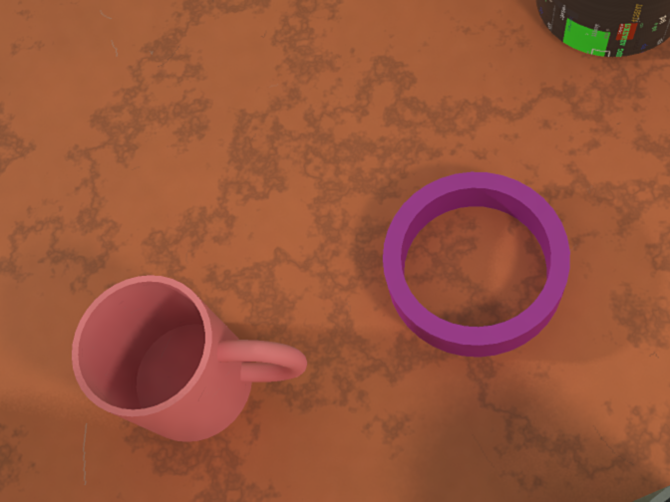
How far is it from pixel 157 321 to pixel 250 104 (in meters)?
0.15

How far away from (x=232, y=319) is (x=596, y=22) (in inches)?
10.06

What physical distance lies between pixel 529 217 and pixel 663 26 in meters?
0.13

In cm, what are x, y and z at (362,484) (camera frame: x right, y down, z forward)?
(1.4, 11.6, 41.3)

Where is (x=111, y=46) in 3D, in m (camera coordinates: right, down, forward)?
(-0.143, -0.131, 0.534)

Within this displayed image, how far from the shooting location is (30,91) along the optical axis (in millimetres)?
531

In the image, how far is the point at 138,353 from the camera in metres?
0.44

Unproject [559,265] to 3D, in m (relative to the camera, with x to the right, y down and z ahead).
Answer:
(0.113, 0.007, 0.413)

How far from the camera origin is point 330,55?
1.665 feet

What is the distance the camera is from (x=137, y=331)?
43.0 centimetres

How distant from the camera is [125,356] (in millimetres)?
430

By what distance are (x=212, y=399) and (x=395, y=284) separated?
0.11 m

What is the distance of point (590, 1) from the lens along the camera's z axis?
435mm

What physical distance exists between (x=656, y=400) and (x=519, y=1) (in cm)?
24.9

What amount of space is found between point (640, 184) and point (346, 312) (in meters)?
0.17

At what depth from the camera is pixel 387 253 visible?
429 mm

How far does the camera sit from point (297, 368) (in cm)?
39.1

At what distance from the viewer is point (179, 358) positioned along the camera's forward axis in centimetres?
44.7
